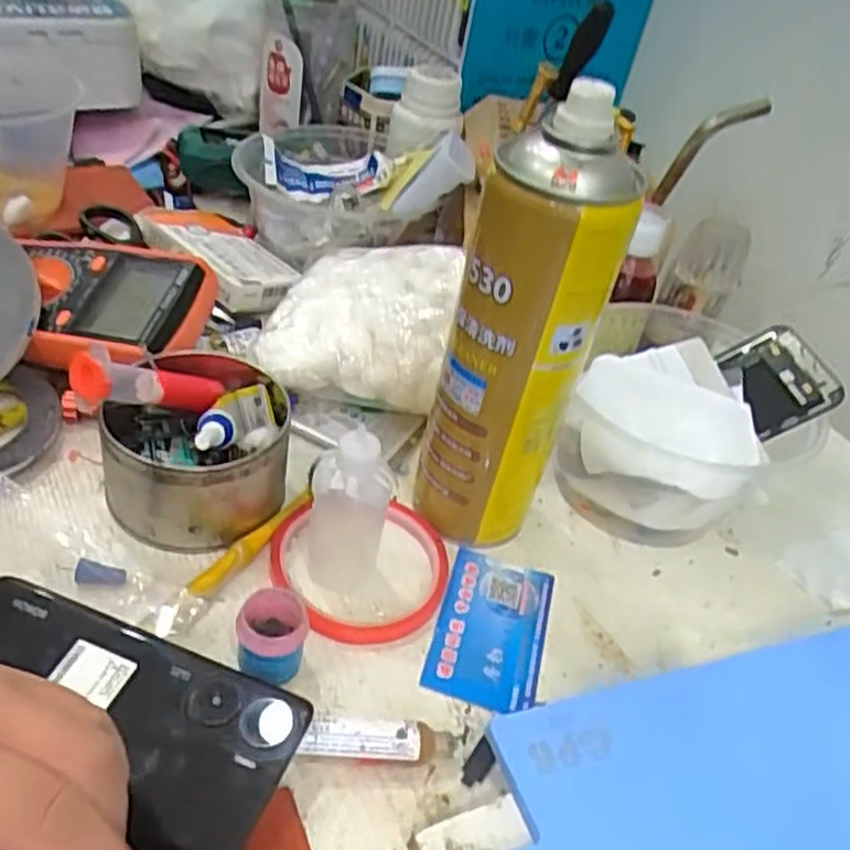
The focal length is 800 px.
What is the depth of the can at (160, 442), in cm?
41.6
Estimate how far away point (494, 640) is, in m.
0.389
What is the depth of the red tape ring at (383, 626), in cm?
40.1
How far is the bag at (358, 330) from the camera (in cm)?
50.9
